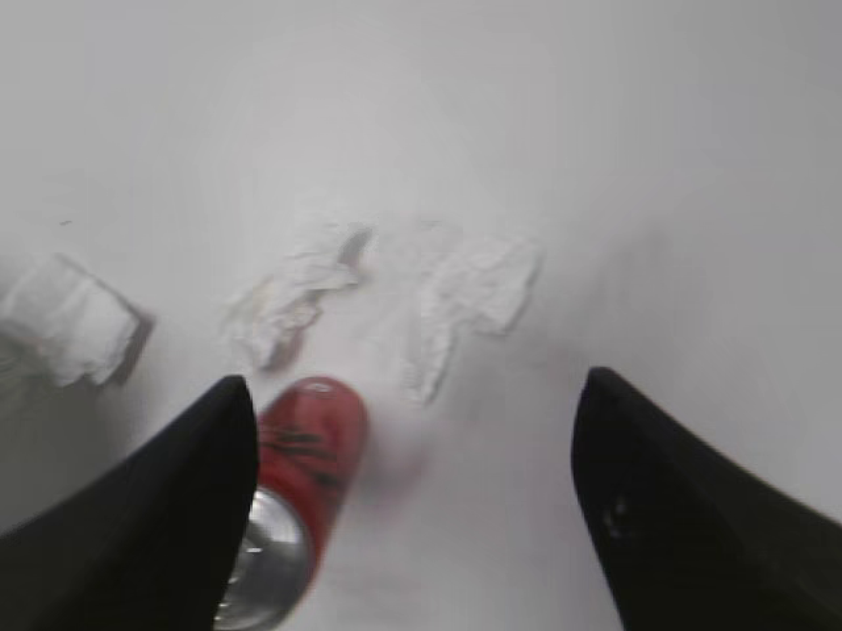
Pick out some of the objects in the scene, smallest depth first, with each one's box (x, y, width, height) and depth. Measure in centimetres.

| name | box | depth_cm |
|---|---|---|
| red soda can | [214, 377, 154, 254] | 26.3 |
| crumpled white tissue | [403, 237, 139, 165] | 30.6 |
| crumpled white tissue | [222, 223, 146, 146] | 32.9 |
| crumpled white tissue | [0, 256, 139, 130] | 33.1 |

